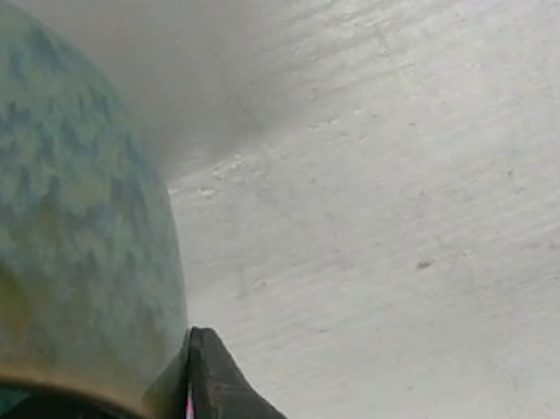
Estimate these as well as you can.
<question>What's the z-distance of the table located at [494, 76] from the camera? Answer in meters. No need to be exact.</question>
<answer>0.17 m</answer>
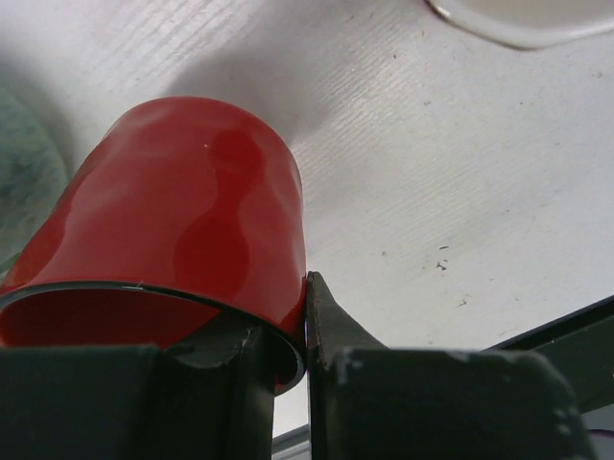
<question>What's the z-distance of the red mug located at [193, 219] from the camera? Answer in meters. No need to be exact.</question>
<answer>0.10 m</answer>
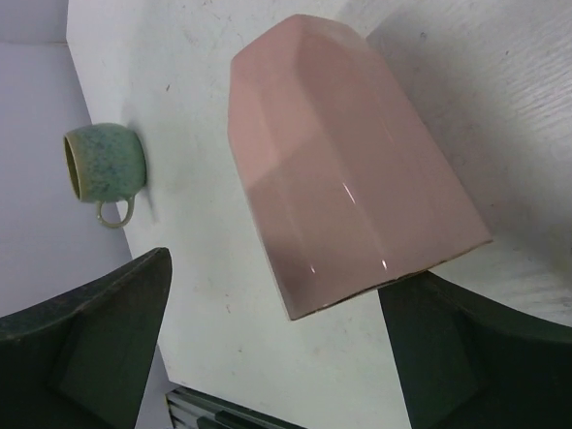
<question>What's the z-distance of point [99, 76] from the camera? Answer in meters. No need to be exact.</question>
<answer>0.63 m</answer>
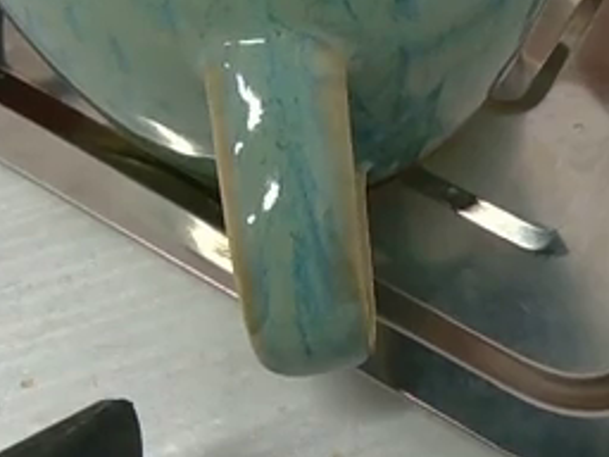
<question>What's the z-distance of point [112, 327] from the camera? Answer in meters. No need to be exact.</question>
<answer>0.19 m</answer>
